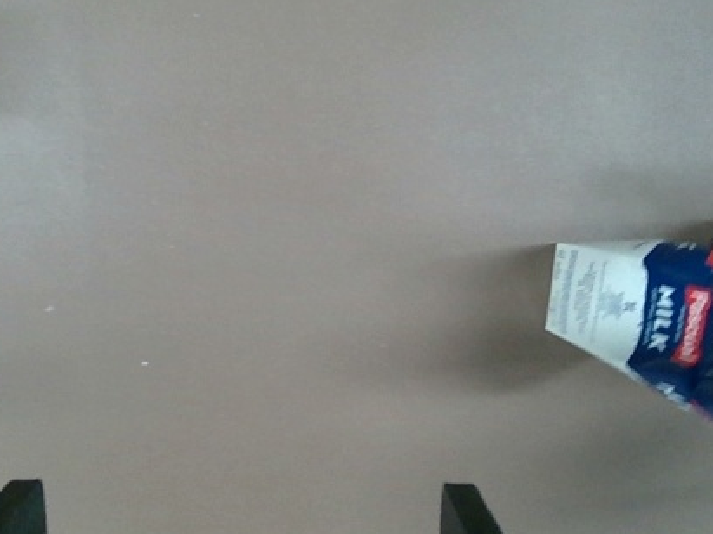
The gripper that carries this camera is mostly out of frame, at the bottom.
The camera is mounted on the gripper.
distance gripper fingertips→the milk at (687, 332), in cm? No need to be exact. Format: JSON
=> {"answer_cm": 33}
